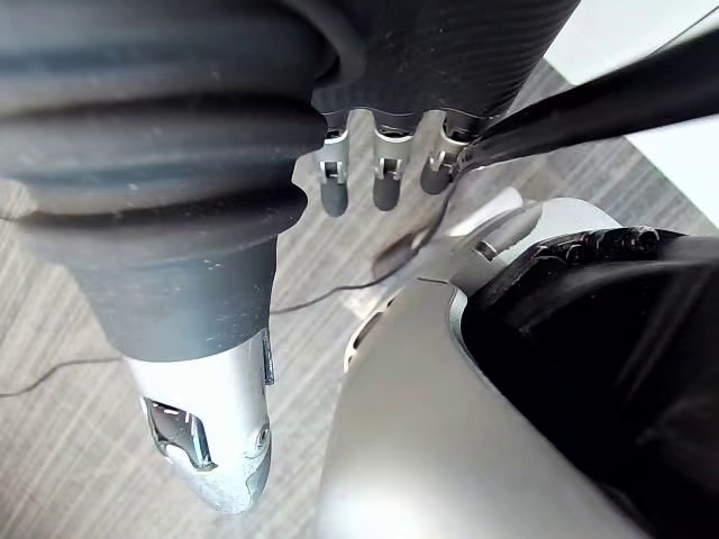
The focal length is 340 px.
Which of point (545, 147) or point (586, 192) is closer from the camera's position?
point (545, 147)

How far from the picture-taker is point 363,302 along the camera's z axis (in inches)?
26.55

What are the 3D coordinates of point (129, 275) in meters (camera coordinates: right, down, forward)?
(-0.027, -0.001, 0.042)

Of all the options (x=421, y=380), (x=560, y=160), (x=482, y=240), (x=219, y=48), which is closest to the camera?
(x=219, y=48)

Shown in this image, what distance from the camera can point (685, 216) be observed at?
0.62 m

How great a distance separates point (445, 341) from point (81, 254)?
2.46 inches

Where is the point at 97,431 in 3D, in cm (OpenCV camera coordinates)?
(-59.3, 35.0, 79.7)

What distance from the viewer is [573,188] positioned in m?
0.63

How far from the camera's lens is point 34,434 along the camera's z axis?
0.82 meters

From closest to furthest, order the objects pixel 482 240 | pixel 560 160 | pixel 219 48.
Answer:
pixel 219 48 < pixel 482 240 < pixel 560 160

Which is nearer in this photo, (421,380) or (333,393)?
(421,380)

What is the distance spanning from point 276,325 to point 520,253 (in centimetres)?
60.6

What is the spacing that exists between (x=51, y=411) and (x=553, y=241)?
3.538 feet

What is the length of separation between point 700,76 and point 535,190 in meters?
0.69

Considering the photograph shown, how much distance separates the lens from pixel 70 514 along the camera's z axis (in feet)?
2.80

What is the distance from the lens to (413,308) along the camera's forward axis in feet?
0.32

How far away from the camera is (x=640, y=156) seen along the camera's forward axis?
2.004 feet

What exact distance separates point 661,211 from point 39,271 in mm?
1250

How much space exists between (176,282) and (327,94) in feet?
0.17

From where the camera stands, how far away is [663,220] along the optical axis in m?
0.63

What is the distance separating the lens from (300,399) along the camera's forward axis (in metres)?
0.73

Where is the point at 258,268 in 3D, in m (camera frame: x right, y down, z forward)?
(-0.014, -0.002, 0.051)
